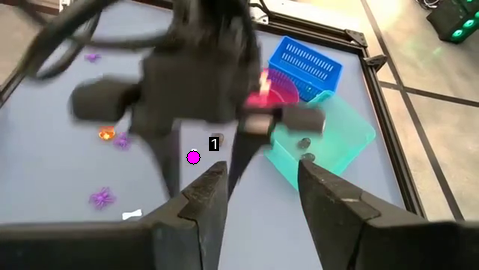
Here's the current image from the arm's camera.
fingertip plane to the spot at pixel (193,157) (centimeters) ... 27.3
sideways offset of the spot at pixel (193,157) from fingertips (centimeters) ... 8.8 left
